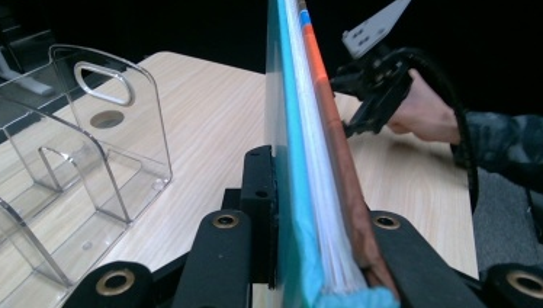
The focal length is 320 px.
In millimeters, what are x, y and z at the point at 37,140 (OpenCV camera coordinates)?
(-245, -15, 319)

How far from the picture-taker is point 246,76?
2.006 ft

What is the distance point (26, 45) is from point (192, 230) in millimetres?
2504

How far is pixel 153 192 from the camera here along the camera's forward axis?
1.210 ft

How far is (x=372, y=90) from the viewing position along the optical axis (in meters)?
0.386

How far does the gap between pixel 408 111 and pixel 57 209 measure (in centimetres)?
43.4

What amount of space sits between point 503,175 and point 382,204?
18.0cm

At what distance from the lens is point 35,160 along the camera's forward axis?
0.341m

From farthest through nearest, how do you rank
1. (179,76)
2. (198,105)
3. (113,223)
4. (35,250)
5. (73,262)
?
(179,76) > (198,105) > (113,223) > (73,262) > (35,250)

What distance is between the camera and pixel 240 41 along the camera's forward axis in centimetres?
123.6

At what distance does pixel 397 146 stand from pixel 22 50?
98.90 inches

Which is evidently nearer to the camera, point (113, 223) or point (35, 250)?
point (35, 250)

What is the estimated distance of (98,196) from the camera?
0.326 m

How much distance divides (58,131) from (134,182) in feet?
0.353

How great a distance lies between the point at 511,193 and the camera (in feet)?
4.304

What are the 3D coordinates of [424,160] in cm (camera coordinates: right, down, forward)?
(22.1, 0.9, 46.0)

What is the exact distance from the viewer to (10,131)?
32.0 cm

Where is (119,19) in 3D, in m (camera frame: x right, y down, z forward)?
(-0.675, -0.598, 1.378)

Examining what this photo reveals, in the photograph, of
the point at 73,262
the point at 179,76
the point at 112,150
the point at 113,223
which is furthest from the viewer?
the point at 179,76

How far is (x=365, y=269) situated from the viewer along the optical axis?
52mm

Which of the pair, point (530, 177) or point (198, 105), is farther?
point (198, 105)

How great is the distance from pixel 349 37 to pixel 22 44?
2.565 metres

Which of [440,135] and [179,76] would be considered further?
[179,76]
